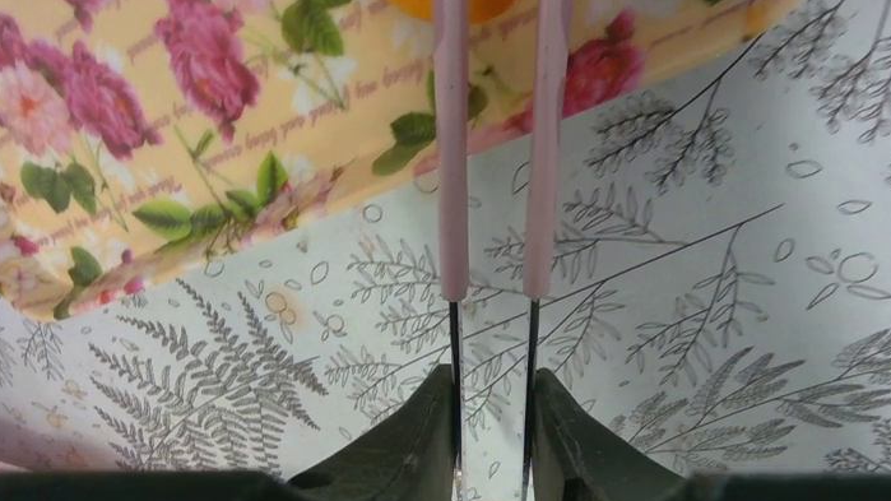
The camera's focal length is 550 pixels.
- How far must the arm move sideways so the gripper is aligned with the floral tray @ (x=179, y=124), in millimetres? Leave out the unit. Use signs: + is right.
= -100
- What is the forward (approach-axis) distance from the jaw tips to the floral tray @ (x=179, y=124), in millimetres? Leave out the unit.
= 74
